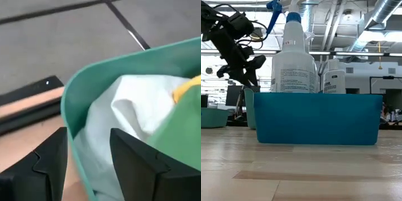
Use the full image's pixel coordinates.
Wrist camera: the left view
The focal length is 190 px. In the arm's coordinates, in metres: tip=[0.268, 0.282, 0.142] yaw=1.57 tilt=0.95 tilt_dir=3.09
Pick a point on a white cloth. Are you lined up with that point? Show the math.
White cloth: at (140, 108)
Spot straight below the gripper: (74, 186)
Offset right in the picture ~ 0.058 m
Offset up in the picture ~ 0.051 m
Picture right, in the arm's axes = (cos(yaw), sin(yaw)) = (cos(1.57), sin(1.57)) = (0.001, 1.000)
Picture up, in the arm's axes = (-sin(yaw), cos(yaw)) = (-1.000, 0.001)
Move = offset right * picture right + offset up * picture up = 0.058 * (0.001, 1.000) + 0.051 * (-1.000, 0.001) = (-0.051, 0.058) m
Target = tip + move = (0.268, 0.282) + (-0.051, 0.058) = (0.217, 0.340) m
Length of the move = sqrt((-0.051)**2 + 0.058**2) = 0.077 m
Lined up (within 0.02 m)? 0.077 >= 0.02, so no
